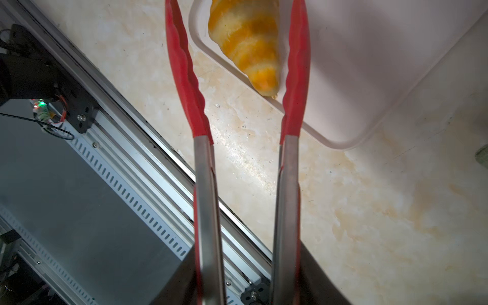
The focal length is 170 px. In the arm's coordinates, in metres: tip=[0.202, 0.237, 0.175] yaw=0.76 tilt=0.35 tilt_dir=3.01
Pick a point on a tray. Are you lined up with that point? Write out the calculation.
Tray: pixel (380, 42)
Spot straight below the gripper: (246, 247)
Gap right in the picture ~ 0.117 m
Gap up in the picture ~ 0.142 m
Picture right, in the arm's axes = (cos(yaw), sin(yaw)) = (cos(0.76), sin(0.76)) = (0.725, 0.689)
Picture up, in the arm's axes = (-sin(yaw), cos(yaw)) = (-0.689, 0.725)
Move = gap right * picture right + gap up * picture up = 0.117 * (0.725, 0.689) + 0.142 * (-0.689, 0.725) = (-0.013, 0.184) m
Target = tip + move = (0.202, 0.237) + (-0.013, 0.184) = (0.189, 0.421) m
Distance to move = sqrt((-0.013)**2 + 0.184**2) = 0.184 m
Lined up (within 0.02 m)? 0.184 >= 0.02, so no
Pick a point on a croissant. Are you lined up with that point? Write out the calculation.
Croissant: pixel (243, 21)
Spot straight below the gripper: (246, 247)
Gap right in the picture ~ -0.031 m
Gap up in the picture ~ 0.156 m
Picture right, in the arm's axes = (cos(yaw), sin(yaw)) = (cos(0.76), sin(0.76)) = (0.725, 0.689)
Picture up, in the arm's axes = (-sin(yaw), cos(yaw)) = (-0.689, 0.725)
Move = gap right * picture right + gap up * picture up = -0.031 * (0.725, 0.689) + 0.156 * (-0.689, 0.725) = (-0.130, 0.092) m
Target = tip + move = (0.202, 0.237) + (-0.130, 0.092) = (0.072, 0.329) m
Distance to move = sqrt((-0.130)**2 + 0.092**2) = 0.159 m
Lined up (within 0.02 m)? 0.159 >= 0.02, so no
